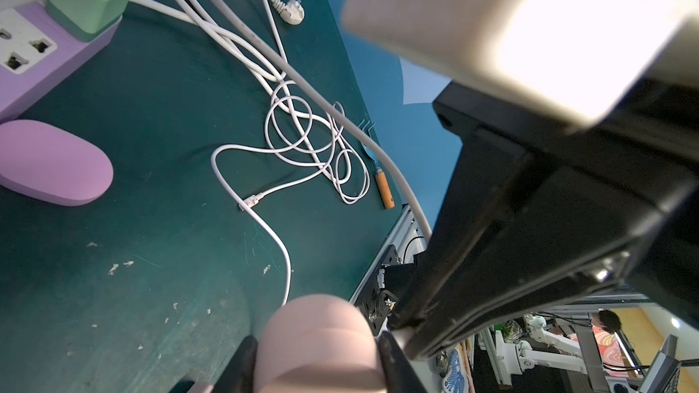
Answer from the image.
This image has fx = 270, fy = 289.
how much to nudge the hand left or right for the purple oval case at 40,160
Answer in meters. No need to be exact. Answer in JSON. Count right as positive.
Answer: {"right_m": -0.16}
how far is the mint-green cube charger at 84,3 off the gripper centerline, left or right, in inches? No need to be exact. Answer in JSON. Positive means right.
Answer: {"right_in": -5}
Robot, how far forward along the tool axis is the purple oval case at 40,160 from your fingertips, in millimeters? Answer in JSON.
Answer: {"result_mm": 84}
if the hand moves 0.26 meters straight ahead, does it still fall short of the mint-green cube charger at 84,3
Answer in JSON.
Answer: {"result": false}
